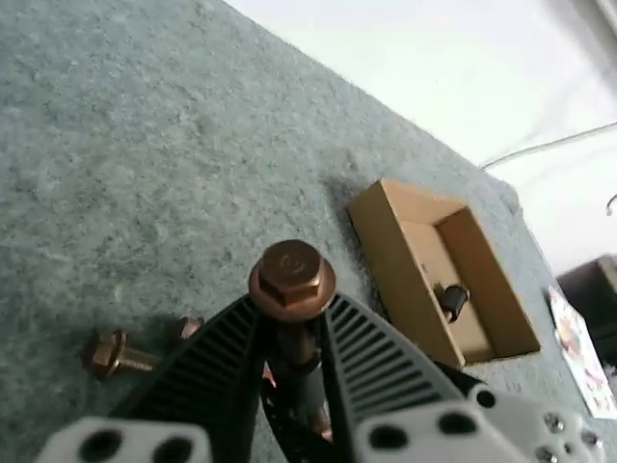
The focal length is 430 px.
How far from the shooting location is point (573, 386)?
18.59 inches

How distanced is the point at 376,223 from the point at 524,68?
1.216ft

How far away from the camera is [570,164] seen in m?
0.749

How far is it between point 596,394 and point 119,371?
540 millimetres

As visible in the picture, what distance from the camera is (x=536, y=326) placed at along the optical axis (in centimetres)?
49.3

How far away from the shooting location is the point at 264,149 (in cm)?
32.4

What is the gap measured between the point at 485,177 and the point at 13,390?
2.131ft

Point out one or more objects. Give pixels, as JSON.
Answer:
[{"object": "thin cable", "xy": [550, 144]}]

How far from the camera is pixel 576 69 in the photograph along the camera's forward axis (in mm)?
570

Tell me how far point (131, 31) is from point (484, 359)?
1.231 feet

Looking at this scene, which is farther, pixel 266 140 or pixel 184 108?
pixel 266 140

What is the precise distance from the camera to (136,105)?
0.857 feet

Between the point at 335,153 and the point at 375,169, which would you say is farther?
the point at 375,169

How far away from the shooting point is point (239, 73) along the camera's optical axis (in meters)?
0.356

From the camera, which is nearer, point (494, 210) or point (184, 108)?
point (184, 108)

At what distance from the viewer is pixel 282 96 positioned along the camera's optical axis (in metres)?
0.383

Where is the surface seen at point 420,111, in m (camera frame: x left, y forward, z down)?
(-0.149, 0.579, -0.160)

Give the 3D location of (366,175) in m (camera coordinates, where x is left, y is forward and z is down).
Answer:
(-0.055, 0.413, -0.054)
